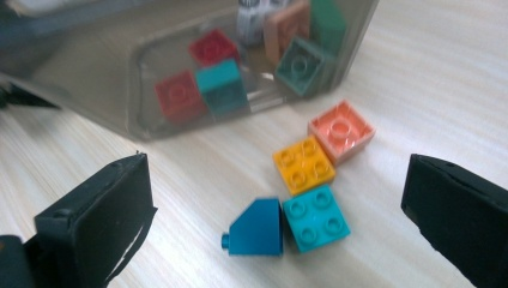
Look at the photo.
**Cropping steadily from the left border, which object starts losing pixels first: the blue sloped brick at (258, 229) or the pink-orange brick at (340, 131)?**
the blue sloped brick

**If this photo were flipped upside down, would the teal square brick at (314, 216) appear below the yellow brick at (302, 163)?**
no

**If someone meant to list the pink-orange brick at (340, 131) and the blue sloped brick at (258, 229) from left to right but mistakenly went right to left, which would they name first, the blue sloped brick at (258, 229) or the pink-orange brick at (340, 131)?**
the pink-orange brick

